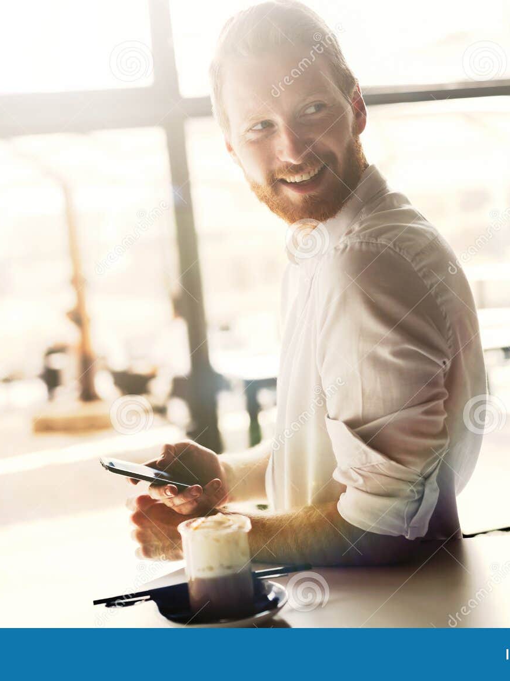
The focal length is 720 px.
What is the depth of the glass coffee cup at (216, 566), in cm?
94.8
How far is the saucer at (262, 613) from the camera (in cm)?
93.1
